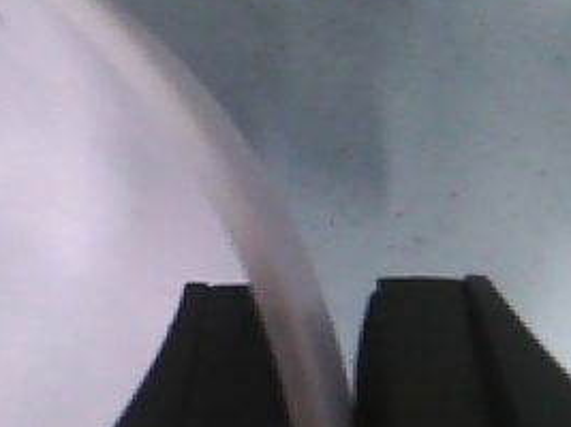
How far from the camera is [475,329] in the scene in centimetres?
10.4

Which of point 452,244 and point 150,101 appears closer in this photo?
point 150,101

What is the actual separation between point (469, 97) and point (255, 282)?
0.06 m

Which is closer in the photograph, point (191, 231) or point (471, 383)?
point (471, 383)

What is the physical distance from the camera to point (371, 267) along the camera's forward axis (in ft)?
0.52

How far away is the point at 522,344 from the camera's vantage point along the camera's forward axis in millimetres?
99

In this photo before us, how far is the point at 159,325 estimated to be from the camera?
149 mm

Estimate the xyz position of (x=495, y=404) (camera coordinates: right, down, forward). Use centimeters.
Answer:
(1.8, 1.7, 9.5)

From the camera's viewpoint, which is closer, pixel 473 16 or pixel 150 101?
pixel 150 101

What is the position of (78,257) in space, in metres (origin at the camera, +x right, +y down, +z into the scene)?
(-0.029, 0.006, 0.155)

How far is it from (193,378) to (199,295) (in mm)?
13

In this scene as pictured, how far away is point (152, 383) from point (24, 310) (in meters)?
0.07

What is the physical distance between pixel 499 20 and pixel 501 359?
66 mm

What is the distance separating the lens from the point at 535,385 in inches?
3.64

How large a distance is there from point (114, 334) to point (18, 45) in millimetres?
44

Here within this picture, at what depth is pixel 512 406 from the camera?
0.296 ft

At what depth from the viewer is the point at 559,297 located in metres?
0.15

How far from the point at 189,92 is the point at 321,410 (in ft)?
0.10

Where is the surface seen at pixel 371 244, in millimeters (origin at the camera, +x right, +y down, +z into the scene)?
(13, 5, 157)

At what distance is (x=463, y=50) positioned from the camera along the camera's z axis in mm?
150

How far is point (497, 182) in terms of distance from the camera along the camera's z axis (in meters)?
0.15
